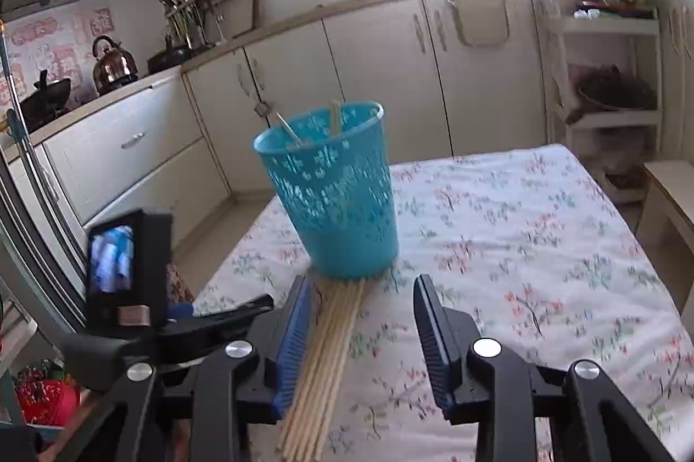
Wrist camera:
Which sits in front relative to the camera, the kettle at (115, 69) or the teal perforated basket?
The teal perforated basket
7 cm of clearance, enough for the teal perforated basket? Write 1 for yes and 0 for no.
0
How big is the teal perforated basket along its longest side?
19.4 cm
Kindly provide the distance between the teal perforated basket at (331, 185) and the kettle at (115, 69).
159.3 cm
